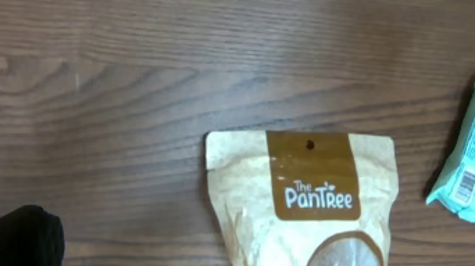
- What's the sideways direction that gets the gripper clear of the brown PanTree snack pouch at (302, 184)?
- Left.
- Moving the gripper 0.1 m ahead, are its fingertips left short of the brown PanTree snack pouch at (302, 184)? Reply YES or NO.
- YES.
